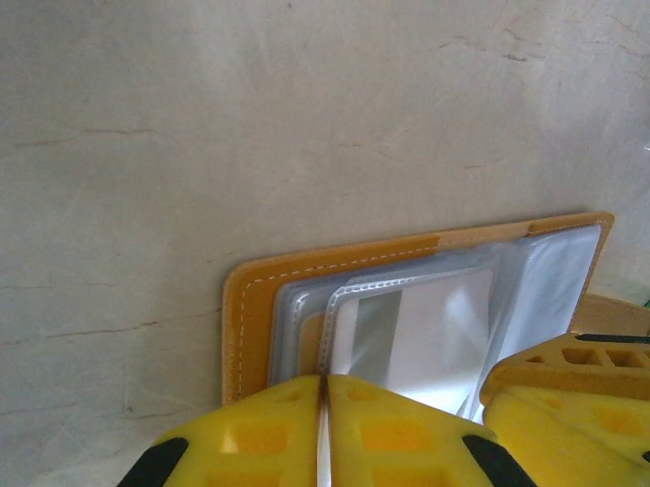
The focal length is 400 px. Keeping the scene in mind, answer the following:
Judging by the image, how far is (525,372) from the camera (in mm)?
120

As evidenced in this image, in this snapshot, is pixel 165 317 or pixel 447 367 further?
pixel 447 367

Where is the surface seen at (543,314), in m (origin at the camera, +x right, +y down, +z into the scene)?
(0.085, 0.026, 0.150)

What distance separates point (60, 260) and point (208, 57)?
0.125ft

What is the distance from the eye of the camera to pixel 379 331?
97 millimetres

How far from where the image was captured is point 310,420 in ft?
0.225

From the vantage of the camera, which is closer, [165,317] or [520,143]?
[165,317]

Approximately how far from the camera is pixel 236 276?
7.7cm

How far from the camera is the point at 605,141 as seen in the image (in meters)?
0.140

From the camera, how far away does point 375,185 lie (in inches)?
3.50

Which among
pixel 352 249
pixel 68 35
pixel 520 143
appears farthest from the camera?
pixel 520 143

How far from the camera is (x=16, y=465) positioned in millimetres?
70

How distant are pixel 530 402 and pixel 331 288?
6.8 centimetres

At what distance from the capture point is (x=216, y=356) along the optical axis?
3.33 inches

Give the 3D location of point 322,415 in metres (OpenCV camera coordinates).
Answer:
(0.001, 0.036, 0.084)

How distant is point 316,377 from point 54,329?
0.050m

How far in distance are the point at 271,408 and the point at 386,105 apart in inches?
2.49
